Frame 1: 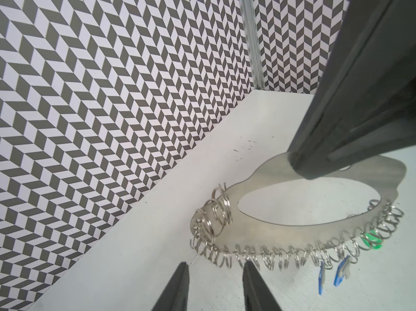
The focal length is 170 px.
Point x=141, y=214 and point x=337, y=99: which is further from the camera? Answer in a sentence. Looking at point x=141, y=214 and point x=337, y=99, the one further back is point x=141, y=214.
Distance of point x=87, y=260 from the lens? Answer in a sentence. In camera coordinates, point x=87, y=260 has a depth of 17.7 inches.
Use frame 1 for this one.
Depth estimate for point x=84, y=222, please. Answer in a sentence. The camera is separated from point x=84, y=222 by 17.5 inches.
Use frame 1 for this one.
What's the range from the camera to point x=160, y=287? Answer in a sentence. The depth of point x=160, y=287 is 13.1 inches.
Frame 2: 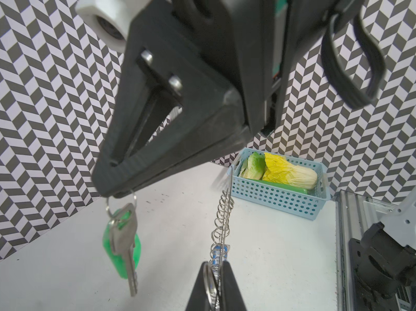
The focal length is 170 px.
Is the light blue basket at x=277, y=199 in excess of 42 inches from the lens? no
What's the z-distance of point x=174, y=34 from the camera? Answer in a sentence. The z-distance from the camera to point x=174, y=34 is 2.8 inches.
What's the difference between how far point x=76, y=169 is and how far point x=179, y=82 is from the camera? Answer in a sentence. Compared with point x=179, y=82, point x=76, y=169 is farther from the lens by 16.4 inches.
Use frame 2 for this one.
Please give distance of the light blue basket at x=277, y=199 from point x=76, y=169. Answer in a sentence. Going straight from the light blue basket at x=277, y=199 to point x=76, y=169 covers 22.6 inches.
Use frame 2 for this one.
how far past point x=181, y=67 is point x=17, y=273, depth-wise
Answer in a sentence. The camera's distance to point x=17, y=273 is greater than its distance to point x=181, y=67 by 11.6 inches.
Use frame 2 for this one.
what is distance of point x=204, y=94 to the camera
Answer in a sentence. Measured from the camera, point x=204, y=94 is 2.5 inches away.
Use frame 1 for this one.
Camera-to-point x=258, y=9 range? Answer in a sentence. The estimated depth of point x=258, y=9 from the camera is 22.6 inches.
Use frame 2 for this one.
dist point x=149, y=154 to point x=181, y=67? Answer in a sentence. The estimated distance from point x=181, y=67 to point x=149, y=154 is 1.5 inches.
